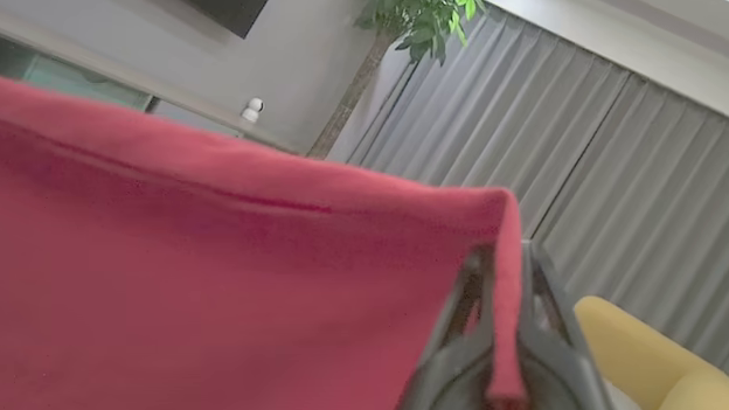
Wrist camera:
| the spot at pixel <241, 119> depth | 3232 mm |
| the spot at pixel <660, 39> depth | 3568 mm |
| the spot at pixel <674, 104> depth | 3509 mm |
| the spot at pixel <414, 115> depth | 4339 mm |
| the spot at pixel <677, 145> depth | 3456 mm |
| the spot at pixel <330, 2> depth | 3482 mm |
